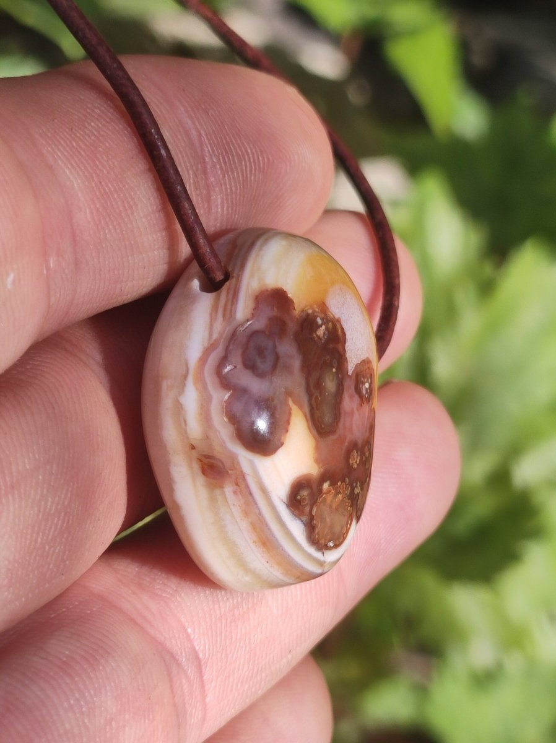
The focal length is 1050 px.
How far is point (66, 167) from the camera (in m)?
0.099
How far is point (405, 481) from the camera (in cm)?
12.8
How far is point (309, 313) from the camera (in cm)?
10.3
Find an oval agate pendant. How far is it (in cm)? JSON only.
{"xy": [262, 411], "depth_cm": 9.8}
